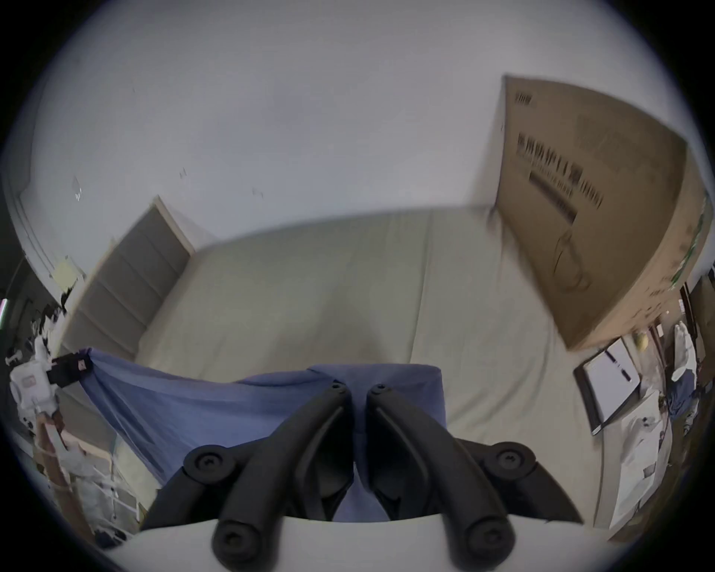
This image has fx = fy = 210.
closer one (pixel [470, 419], pixel [539, 282]): pixel [470, 419]
sensor-to-pixel [294, 108] distance: 492 mm
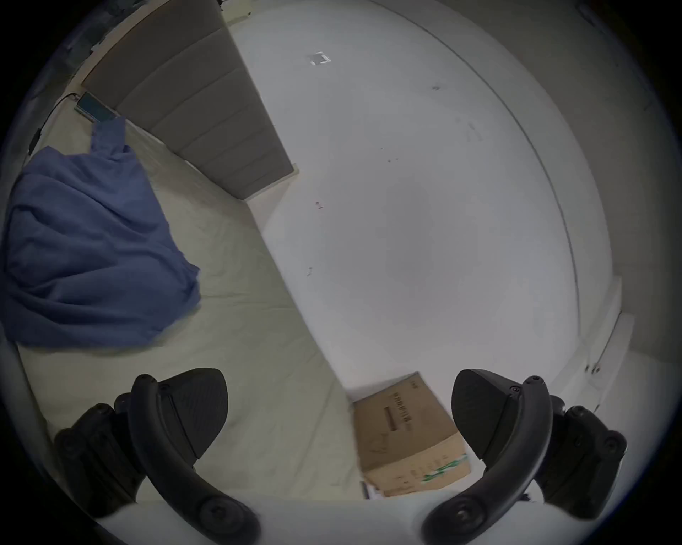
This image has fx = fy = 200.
closer one (pixel [237, 195], pixel [475, 309]): pixel [237, 195]
sensor-to-pixel [427, 158] distance: 1149 mm
